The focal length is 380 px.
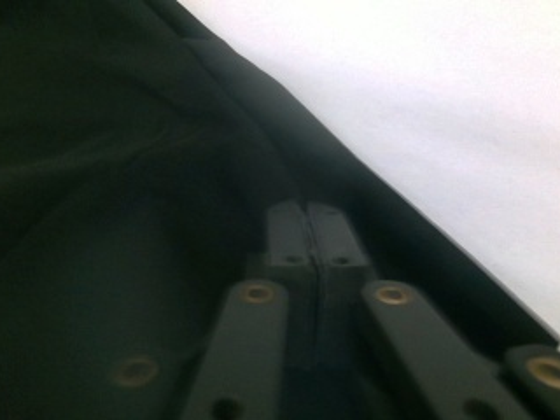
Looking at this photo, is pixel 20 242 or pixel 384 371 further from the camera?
pixel 20 242

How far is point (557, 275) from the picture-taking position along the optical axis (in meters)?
0.12

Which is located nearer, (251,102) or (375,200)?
(375,200)

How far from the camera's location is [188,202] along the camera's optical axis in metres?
0.15

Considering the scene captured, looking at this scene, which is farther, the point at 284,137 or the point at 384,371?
the point at 284,137

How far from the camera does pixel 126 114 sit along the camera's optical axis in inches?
6.51

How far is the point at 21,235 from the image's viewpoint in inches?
6.14

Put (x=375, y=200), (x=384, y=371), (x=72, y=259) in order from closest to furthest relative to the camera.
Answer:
(x=384, y=371) < (x=375, y=200) < (x=72, y=259)

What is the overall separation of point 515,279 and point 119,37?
18.3cm

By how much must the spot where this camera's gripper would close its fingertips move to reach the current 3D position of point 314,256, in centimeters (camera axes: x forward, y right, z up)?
(-3.1, 0.2, -0.4)

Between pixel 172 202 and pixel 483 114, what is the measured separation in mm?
122

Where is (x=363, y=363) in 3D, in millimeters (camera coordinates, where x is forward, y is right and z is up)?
(71, 15, -28)

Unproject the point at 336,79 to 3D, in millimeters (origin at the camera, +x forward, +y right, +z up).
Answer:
(151, 22, 51)

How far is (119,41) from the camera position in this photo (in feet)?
0.56

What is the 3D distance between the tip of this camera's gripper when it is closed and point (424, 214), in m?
0.04

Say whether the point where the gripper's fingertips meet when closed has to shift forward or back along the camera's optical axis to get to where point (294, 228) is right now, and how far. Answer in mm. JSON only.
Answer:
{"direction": "back", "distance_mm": 21}

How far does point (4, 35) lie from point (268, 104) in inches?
5.66

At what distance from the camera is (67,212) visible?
0.516 ft

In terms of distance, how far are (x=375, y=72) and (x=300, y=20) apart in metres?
0.04

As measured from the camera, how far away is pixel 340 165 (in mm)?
126

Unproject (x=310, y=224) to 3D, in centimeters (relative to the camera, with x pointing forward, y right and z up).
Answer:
(9.3, 0.7, -0.4)

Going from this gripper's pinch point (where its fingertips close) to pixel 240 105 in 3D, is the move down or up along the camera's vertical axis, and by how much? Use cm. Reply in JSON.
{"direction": "up", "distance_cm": 4.8}

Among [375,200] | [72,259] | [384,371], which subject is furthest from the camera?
[72,259]

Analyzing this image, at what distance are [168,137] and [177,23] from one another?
5.6 cm

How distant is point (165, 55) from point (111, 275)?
0.10 metres

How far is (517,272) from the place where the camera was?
0.12 meters

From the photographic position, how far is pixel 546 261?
12.2 cm
